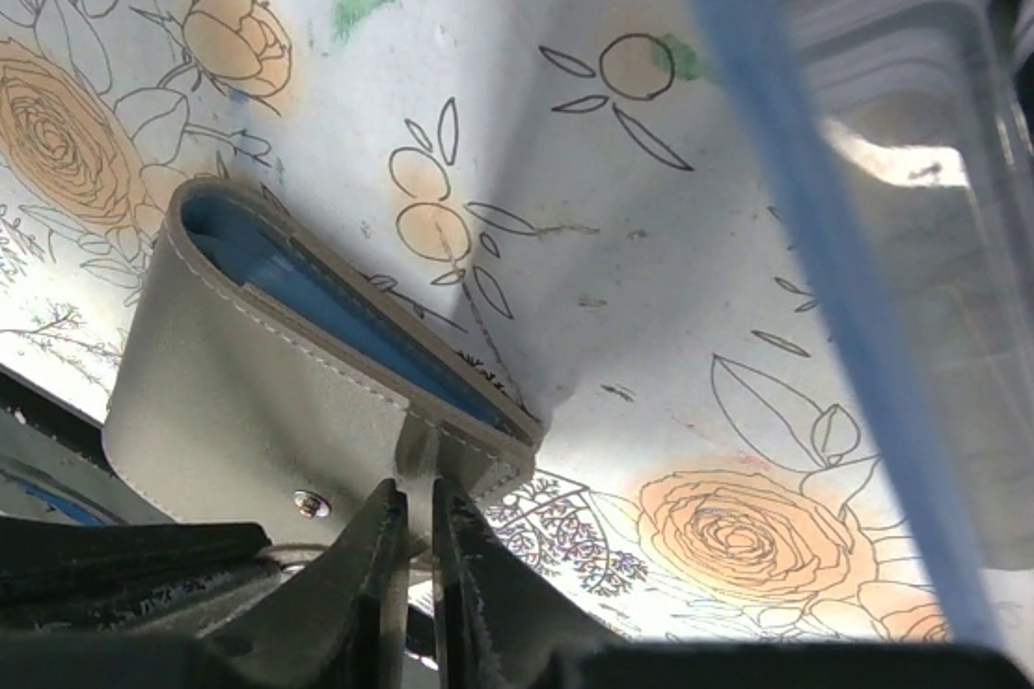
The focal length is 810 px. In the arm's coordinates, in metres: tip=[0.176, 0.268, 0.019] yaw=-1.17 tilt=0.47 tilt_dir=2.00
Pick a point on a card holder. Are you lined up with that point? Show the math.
Card holder: pixel (291, 397)
Spot straight below the gripper: (420, 492)
Gap right in the image ≈ -0.025 m
Gap up in the image ≈ 0.016 m
Image right, in the arm's axes = (cos(yaw), sin(yaw)) = (cos(-1.17), sin(-1.17)) = (0.390, -0.921)
Image up, in the arm's axes = (-sin(yaw), cos(yaw)) = (0.921, 0.390)
Move = gap right × image right + gap up × image up = -0.025 × (0.390, -0.921) + 0.016 × (0.921, 0.390) = (0.005, 0.029) m
New position = tip + move = (0.176, 0.268) + (0.005, 0.029) = (0.181, 0.297) m
Distance to move = √(0.005² + 0.029²) = 0.029 m
Lined up (within 0.02 m)? 0.029 ≥ 0.02, so no
